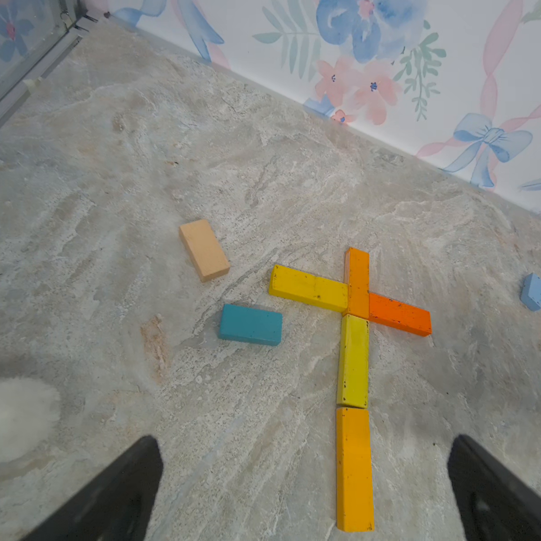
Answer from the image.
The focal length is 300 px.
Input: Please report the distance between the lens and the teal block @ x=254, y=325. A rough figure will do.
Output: Around 29cm.
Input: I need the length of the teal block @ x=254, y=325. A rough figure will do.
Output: Around 6cm.
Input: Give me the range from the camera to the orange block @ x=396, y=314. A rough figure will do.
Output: Around 36cm.
